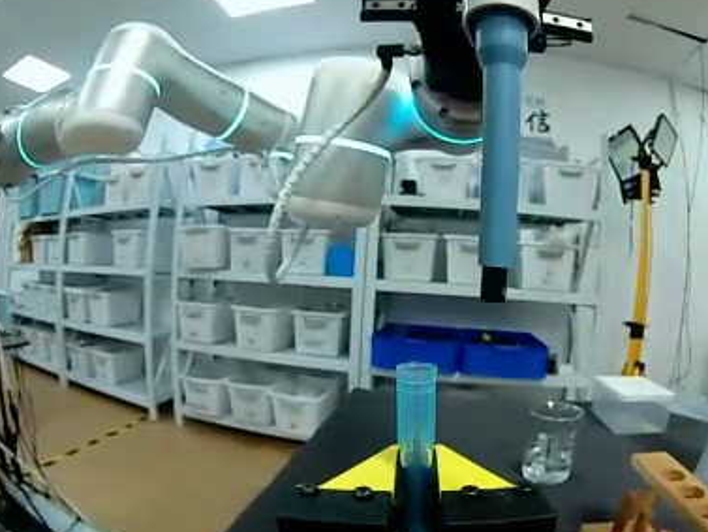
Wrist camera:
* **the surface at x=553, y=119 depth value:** 2.22 m.
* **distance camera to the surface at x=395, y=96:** 0.37 m.
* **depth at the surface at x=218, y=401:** 2.08 m.
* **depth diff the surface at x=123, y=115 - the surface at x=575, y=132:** -1.75 m.
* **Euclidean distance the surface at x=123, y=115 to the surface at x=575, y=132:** 2.54 m.
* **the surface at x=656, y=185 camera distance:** 1.53 m.
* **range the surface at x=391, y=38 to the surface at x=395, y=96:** 2.54 m.
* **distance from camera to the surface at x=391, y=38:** 2.46 m.
